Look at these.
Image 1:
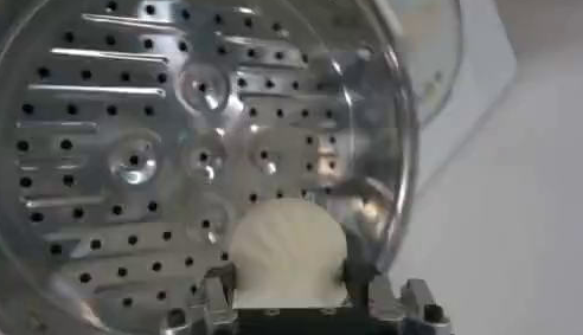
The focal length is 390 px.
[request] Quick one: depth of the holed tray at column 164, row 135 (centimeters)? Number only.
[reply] 27.6
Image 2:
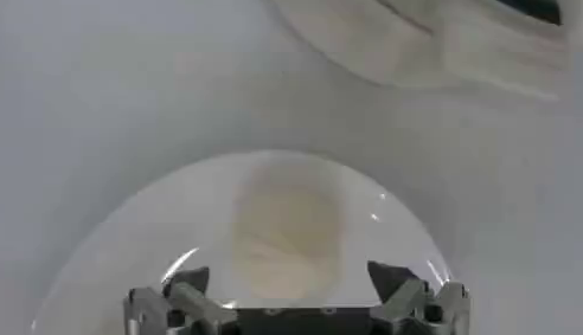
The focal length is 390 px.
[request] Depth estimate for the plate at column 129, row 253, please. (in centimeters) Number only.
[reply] 23.8
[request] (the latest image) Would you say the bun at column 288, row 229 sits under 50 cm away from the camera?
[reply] yes
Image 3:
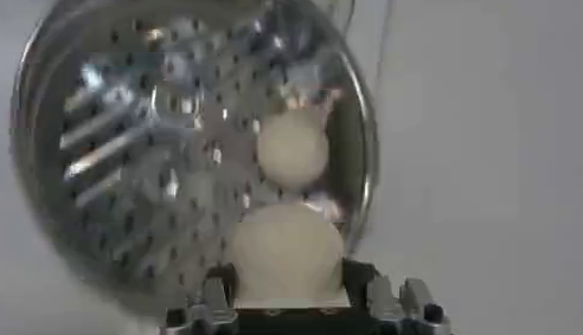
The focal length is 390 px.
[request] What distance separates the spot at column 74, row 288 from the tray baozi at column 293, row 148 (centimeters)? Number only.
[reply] 29.0
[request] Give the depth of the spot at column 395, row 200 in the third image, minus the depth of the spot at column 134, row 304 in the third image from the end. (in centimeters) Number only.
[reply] 35.9
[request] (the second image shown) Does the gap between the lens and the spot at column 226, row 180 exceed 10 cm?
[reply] yes
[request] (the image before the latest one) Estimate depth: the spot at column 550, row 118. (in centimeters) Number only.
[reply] 37.7
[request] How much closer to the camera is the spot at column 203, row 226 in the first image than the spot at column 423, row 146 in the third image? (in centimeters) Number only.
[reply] 36.5
